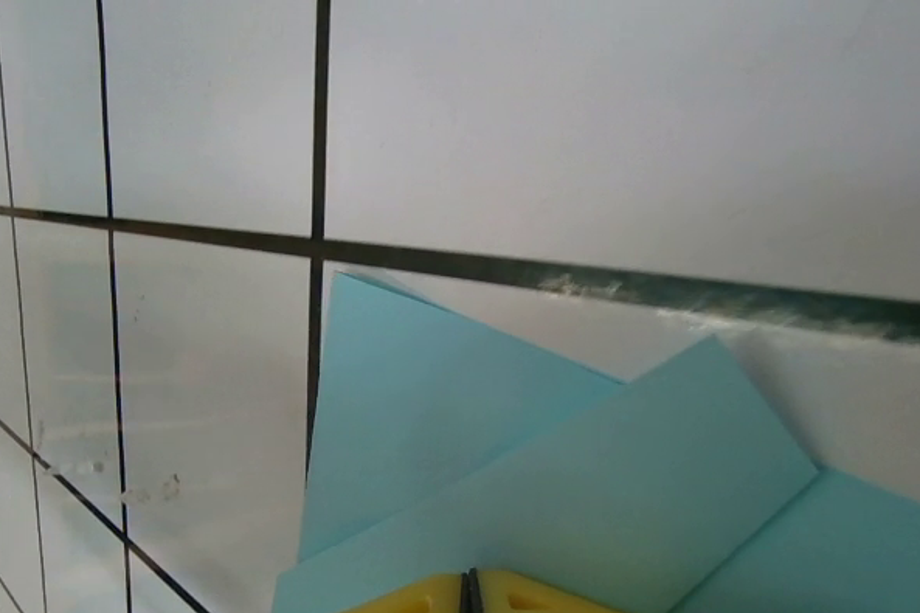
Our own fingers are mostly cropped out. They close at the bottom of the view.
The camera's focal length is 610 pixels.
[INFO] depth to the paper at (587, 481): 3.1 inches
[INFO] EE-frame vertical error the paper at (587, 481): up 1.0 inches
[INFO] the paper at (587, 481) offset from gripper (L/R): right 0.6 inches
